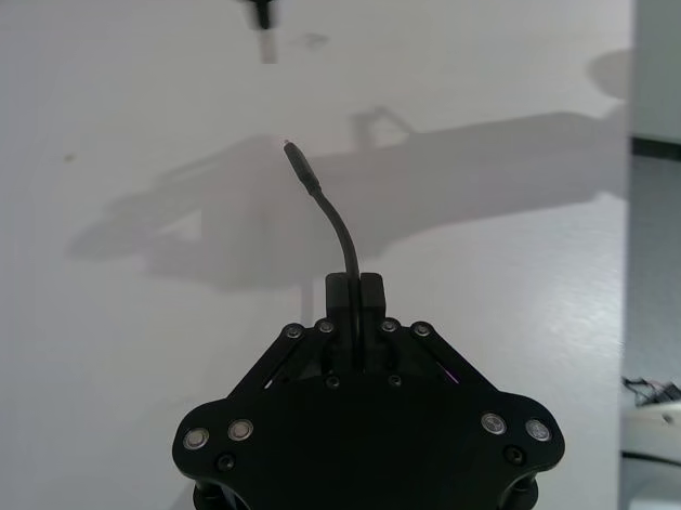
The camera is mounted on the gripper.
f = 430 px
3D distance between pixel <147, 310> and pixel <46, 485> - 7.7 cm
3D distance between pixel <331, 334> and pixel <358, 455> - 5.9 cm
3D distance between pixel <99, 177> and pixel <444, 17> - 29.9 cm
depth of pixel <46, 485> - 16.7 cm
closest to lens, pixel <444, 17> or pixel <147, 310> - Pixel <147, 310>
farther of pixel <358, 455> and pixel <54, 151> - Pixel <54, 151>
